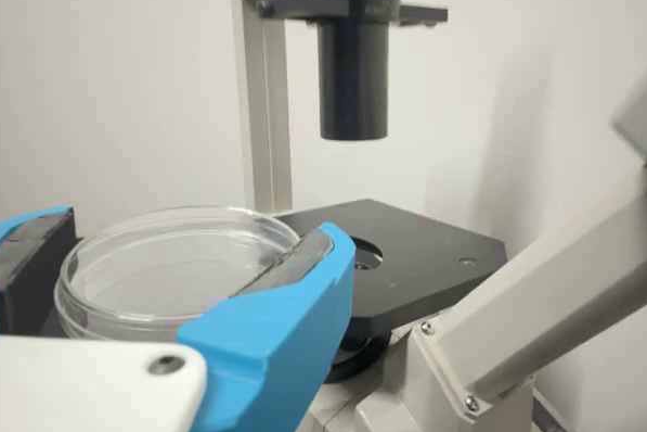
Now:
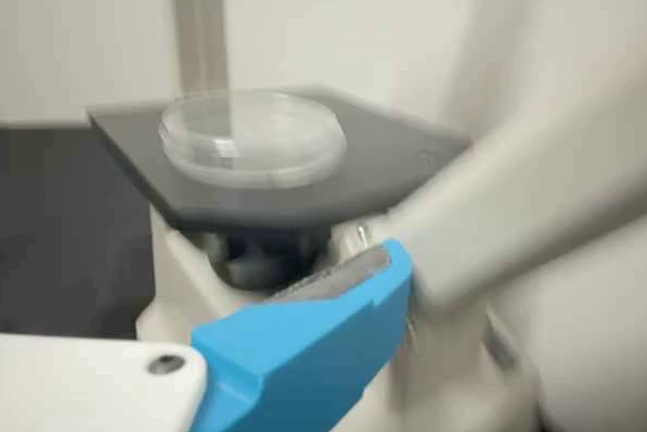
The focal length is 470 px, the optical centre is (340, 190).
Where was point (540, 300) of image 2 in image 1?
[582, 384]
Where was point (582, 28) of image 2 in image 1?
[582, 149]
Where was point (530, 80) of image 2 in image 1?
[546, 190]
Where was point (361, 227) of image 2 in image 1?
[425, 325]
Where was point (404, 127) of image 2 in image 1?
[443, 234]
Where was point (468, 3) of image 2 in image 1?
[486, 130]
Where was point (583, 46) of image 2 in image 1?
[585, 162]
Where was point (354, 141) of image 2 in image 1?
[404, 250]
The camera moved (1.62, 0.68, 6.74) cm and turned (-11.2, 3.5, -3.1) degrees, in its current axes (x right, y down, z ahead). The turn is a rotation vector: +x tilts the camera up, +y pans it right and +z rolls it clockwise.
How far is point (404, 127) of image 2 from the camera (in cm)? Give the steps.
Same point in image 1: (443, 234)
Lens distortion: small
With the camera's turn undone = (443, 234) rotated by (11.2, -3.5, 3.1) degrees = (413, 147)
Shift in y = 147 - 127 = 20 px
Pixels from centre = 147 - 190 = -43 px
Depth = (focal length * move down - pixels from centre * move ahead) / shift = (470 * 0.68 - (-43) * 6.74) / 20 = (319.6 - (-289.82)) / 20 = 609.42 / 20 = 30.5 cm
